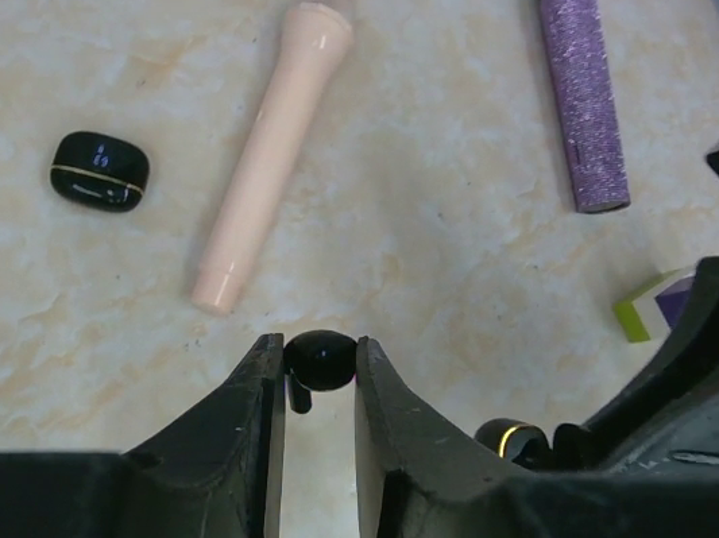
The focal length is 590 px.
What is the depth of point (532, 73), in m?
0.476
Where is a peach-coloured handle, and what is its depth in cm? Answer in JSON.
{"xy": [269, 158], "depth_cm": 35.8}
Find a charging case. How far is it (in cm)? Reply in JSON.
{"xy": [99, 171], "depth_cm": 33.4}
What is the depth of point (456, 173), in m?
0.432
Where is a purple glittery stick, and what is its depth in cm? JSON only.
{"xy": [583, 97], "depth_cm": 44.6}
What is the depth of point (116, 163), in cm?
33.8
